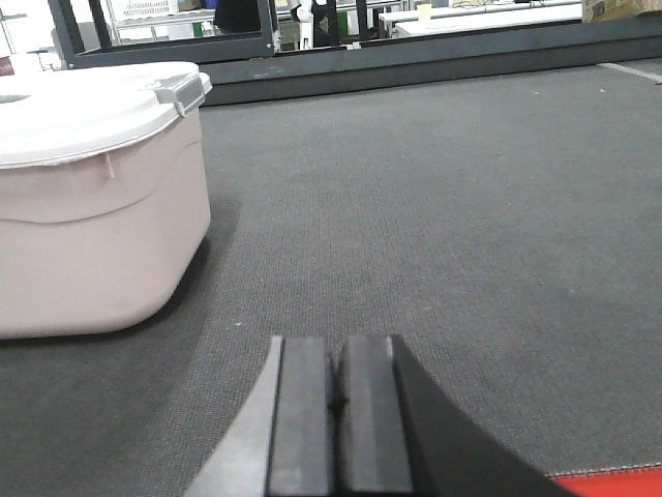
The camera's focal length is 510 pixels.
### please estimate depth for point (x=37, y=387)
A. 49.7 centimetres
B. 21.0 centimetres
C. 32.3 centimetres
C. 32.3 centimetres

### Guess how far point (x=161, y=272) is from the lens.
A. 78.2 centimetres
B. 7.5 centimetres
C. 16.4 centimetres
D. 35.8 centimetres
D. 35.8 centimetres

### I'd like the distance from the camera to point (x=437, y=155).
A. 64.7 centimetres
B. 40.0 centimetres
A. 64.7 centimetres

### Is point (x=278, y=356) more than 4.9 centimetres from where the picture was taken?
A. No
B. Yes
B. Yes

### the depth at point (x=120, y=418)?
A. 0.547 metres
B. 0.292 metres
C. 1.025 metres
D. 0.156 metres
B. 0.292 metres

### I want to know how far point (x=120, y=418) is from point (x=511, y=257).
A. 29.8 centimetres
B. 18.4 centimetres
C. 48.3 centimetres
A. 29.8 centimetres

